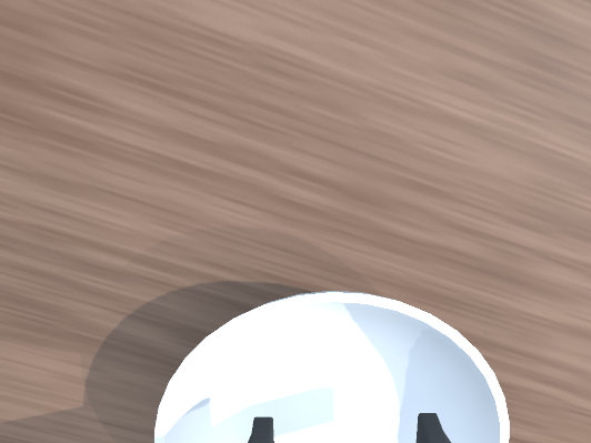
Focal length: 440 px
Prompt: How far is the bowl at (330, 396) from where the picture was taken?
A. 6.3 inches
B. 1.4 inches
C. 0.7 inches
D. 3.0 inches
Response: A. 6.3 inches

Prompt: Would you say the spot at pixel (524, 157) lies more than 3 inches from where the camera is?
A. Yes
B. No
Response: A. Yes

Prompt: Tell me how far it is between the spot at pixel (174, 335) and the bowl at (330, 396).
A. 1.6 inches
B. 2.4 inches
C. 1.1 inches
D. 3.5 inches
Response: B. 2.4 inches

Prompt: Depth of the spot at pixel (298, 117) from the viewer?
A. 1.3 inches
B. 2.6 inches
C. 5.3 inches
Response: C. 5.3 inches

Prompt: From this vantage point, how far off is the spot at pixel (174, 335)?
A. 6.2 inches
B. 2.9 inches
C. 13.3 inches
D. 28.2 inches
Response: A. 6.2 inches

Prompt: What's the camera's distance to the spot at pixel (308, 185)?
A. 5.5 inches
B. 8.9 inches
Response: A. 5.5 inches

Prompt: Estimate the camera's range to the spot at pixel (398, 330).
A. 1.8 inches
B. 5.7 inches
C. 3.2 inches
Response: B. 5.7 inches

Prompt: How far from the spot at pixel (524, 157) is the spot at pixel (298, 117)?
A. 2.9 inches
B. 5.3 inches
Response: A. 2.9 inches

